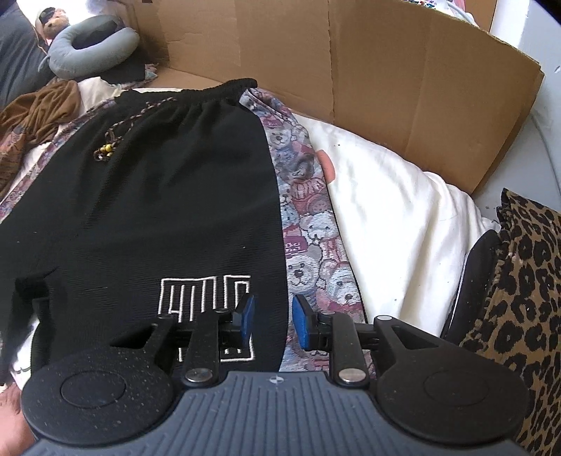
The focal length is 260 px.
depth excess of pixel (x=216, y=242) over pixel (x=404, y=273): 3.4 cm.
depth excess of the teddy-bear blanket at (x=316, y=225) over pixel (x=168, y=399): 19.3 cm.
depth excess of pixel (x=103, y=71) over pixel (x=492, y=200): 17.6 cm.
